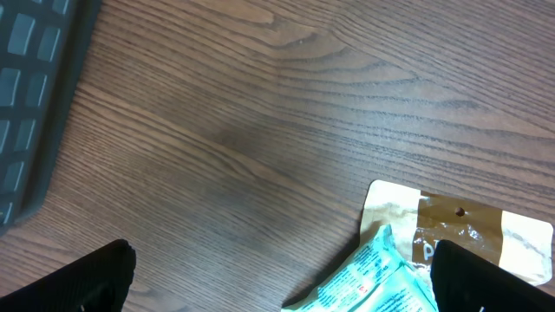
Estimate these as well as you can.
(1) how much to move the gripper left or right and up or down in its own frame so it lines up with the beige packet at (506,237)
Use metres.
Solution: 0.195 m right and 0.093 m down.
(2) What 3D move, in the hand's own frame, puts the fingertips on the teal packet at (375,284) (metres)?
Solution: 0.078 m right, 0.117 m down and 0.085 m forward.
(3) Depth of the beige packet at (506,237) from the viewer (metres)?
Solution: 0.237 m.
